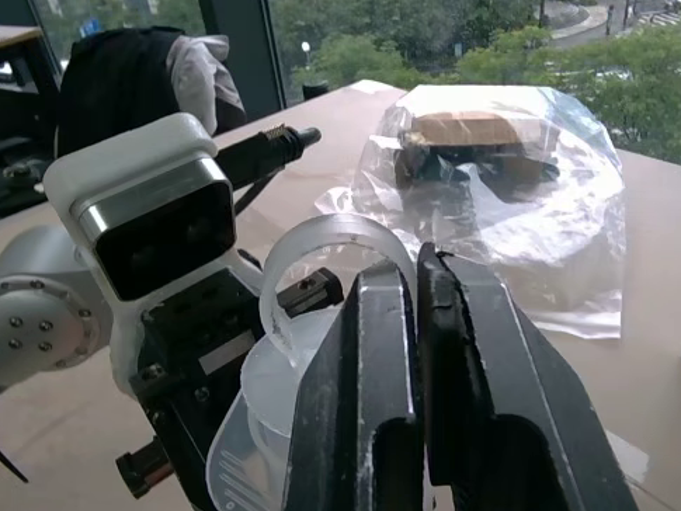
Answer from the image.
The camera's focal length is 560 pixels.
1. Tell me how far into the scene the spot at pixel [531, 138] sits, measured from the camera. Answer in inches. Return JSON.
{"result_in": 20.1}
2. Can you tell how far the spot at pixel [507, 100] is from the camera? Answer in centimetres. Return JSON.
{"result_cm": 56.4}
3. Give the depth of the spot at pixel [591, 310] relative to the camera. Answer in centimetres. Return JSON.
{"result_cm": 39.9}
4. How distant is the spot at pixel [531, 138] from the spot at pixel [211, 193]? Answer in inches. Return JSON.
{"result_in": 16.3}
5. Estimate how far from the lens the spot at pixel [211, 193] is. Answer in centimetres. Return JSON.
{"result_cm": 16.8}
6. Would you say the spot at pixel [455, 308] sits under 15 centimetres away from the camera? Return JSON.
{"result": true}
